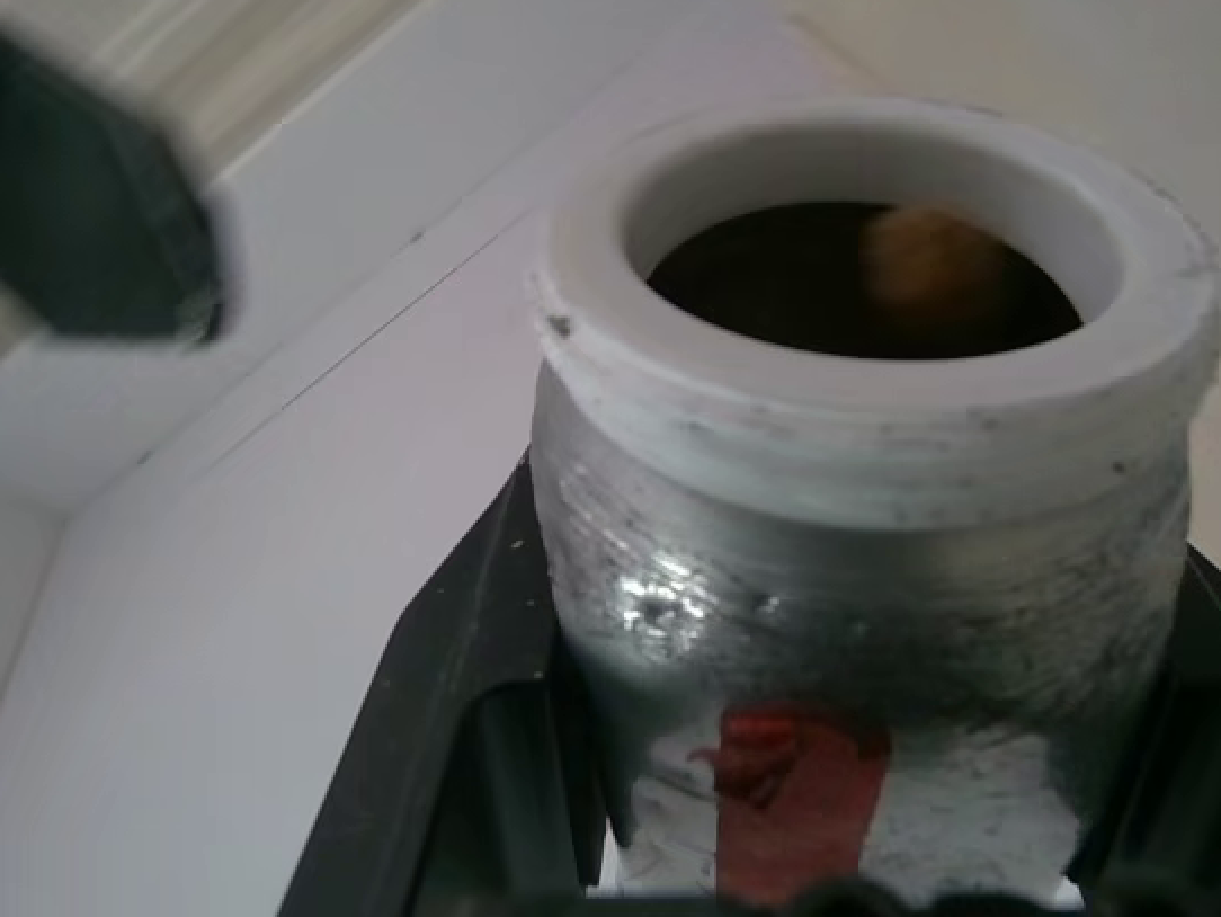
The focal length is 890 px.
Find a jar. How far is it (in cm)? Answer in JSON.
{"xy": [866, 591], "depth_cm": 5.2}
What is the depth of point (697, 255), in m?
0.068
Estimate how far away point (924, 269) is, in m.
0.066
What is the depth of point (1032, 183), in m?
0.062
